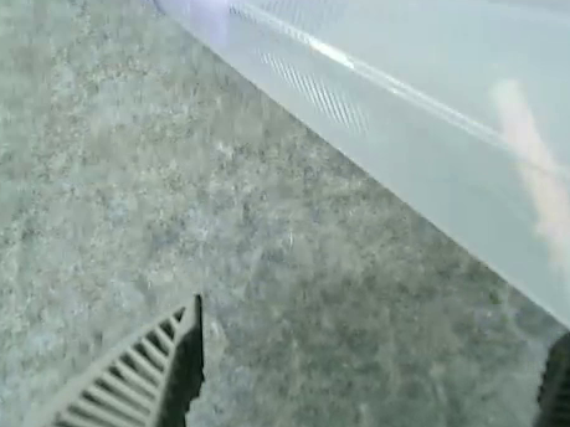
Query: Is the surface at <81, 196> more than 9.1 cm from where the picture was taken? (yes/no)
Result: Yes.
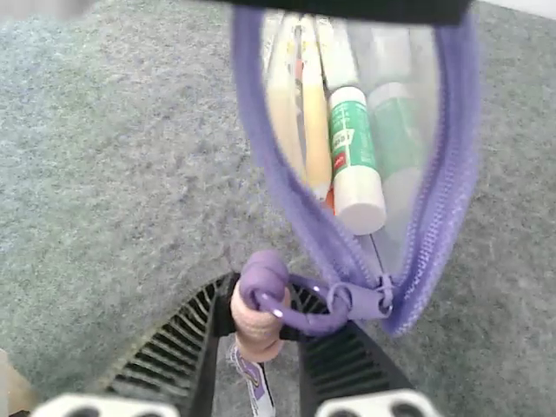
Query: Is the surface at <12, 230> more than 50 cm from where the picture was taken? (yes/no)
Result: No.
